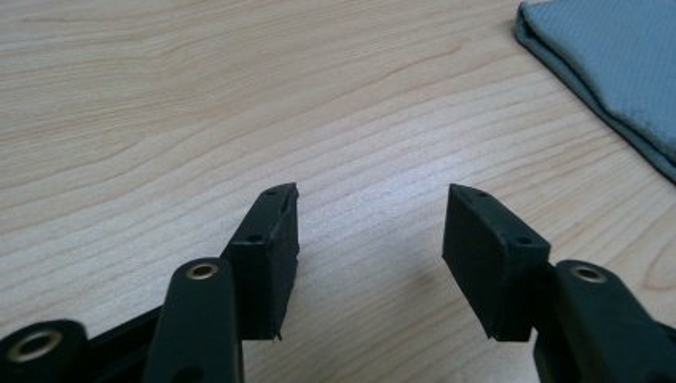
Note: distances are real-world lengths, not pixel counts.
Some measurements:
What distance is there between the point at (265, 201) and the point at (375, 216)?

approx. 4.9 centimeters

Measure how far the point at (378, 351) and the point at (440, 80) are from each other.

approx. 12.3 centimeters

Need to know the nearer one: the point at (440, 80) or the point at (265, 201).

the point at (265, 201)

